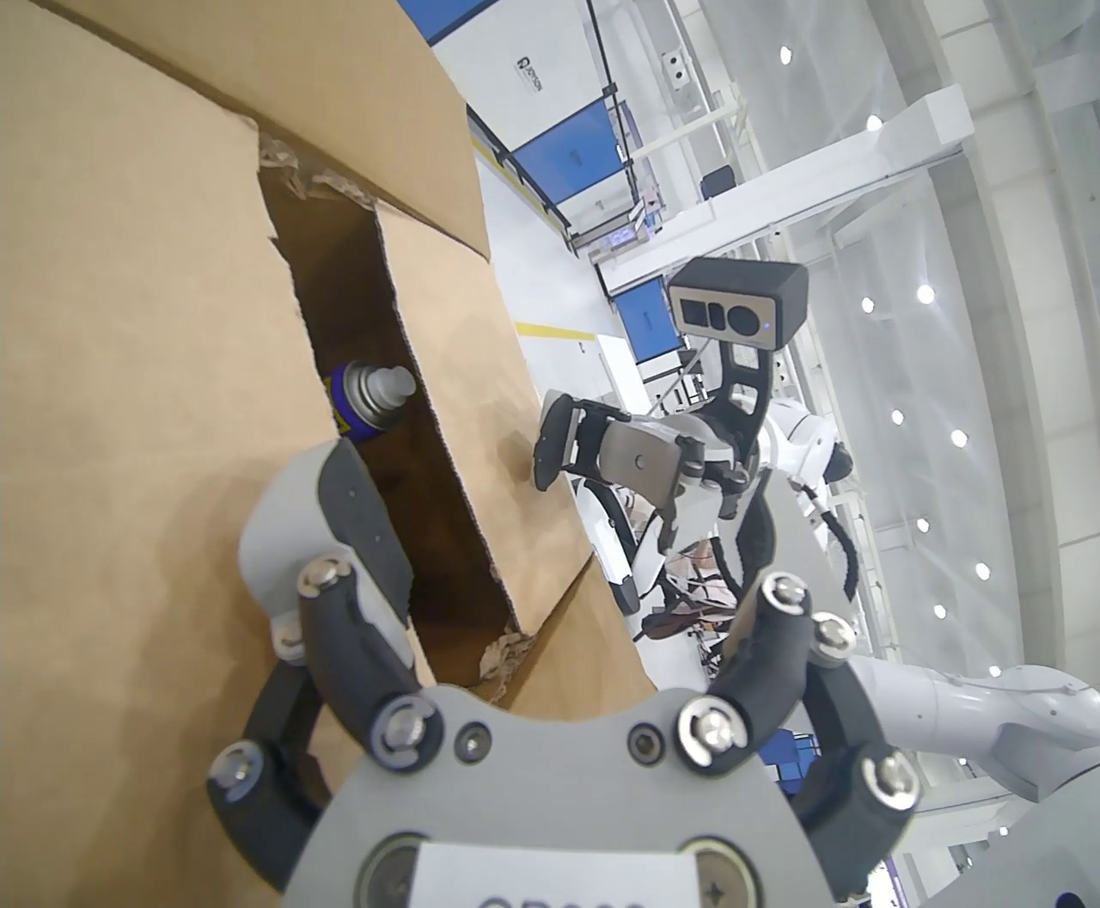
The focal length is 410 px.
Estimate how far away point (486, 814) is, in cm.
5.0
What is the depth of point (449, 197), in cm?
25.3
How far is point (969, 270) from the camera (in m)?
3.917
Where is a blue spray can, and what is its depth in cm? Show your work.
Pixel: (365, 399)
Opposite edges: (362, 363), (385, 430)
Size in pixels = √((385 - 362)² + (430 - 363)²) = 71 px
Physical size ≈ 3.8 cm
Distance from the camera = focal length · physical size / size in pixels = 410 · 3.8 / 71 = 21.9 cm
